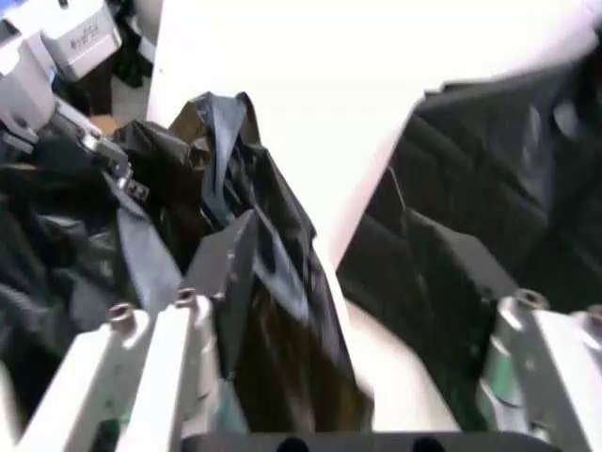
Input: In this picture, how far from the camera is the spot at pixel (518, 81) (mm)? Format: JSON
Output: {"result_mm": 342}
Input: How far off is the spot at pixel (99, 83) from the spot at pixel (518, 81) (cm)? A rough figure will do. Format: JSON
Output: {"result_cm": 90}
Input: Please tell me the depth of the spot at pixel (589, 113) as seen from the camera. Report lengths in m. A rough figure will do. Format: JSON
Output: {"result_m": 0.31}
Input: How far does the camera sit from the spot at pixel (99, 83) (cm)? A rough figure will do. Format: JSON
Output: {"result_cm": 79}
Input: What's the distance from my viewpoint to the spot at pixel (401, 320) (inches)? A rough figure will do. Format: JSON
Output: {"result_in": 18}
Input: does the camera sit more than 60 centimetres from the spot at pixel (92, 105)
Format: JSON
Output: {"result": true}
